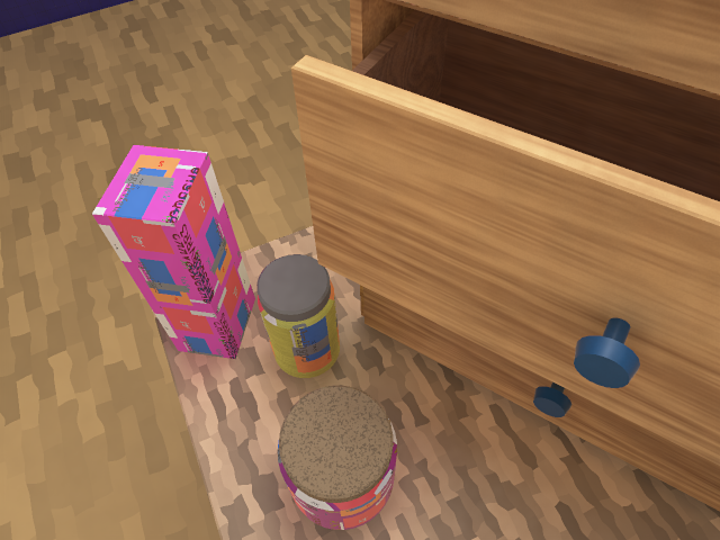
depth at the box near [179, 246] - 15.2 in
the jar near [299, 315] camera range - 16.7 in
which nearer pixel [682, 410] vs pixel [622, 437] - pixel [682, 410]
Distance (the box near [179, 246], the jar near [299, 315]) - 4.1 in
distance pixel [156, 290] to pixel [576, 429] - 14.7 in
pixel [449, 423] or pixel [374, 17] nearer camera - pixel [374, 17]
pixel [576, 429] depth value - 18.2 in
